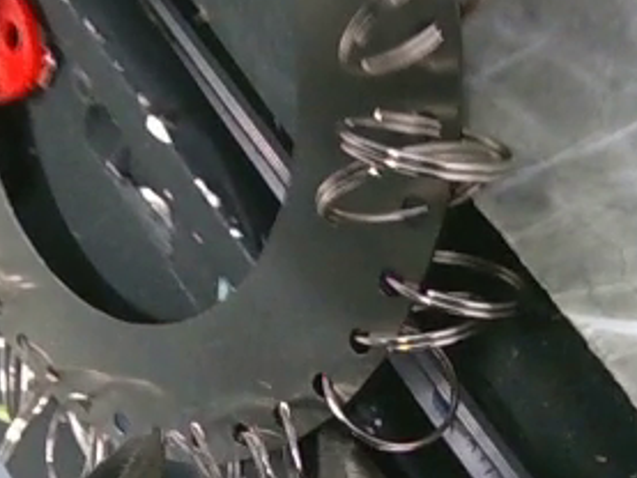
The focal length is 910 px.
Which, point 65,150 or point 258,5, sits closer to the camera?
point 258,5

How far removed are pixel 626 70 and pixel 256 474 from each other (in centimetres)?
9.2

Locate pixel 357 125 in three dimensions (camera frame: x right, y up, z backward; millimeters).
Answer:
(5, 16, -134)

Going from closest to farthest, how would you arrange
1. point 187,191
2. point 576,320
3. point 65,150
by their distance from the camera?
point 576,320, point 187,191, point 65,150

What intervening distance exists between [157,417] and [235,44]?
0.072 m

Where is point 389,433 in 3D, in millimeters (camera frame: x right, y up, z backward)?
(11, -31, -142)

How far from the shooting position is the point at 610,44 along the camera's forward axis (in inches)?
4.28

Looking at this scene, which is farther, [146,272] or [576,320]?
[146,272]

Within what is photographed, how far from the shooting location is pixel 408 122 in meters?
0.128

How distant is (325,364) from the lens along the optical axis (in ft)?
0.470

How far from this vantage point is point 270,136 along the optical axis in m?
0.153

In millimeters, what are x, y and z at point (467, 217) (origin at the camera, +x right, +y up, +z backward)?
(21, 3, -128)

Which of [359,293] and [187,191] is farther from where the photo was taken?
[187,191]

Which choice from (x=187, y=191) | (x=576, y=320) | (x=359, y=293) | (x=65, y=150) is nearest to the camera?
(x=576, y=320)

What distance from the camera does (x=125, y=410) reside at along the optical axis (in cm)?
17.9

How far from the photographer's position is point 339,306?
5.51 inches

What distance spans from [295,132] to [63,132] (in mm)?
66

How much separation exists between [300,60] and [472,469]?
67 mm

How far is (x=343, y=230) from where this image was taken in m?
0.138

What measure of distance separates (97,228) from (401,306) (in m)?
0.077

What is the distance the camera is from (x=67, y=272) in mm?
187

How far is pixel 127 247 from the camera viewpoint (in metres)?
0.178

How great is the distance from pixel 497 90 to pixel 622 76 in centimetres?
1.6
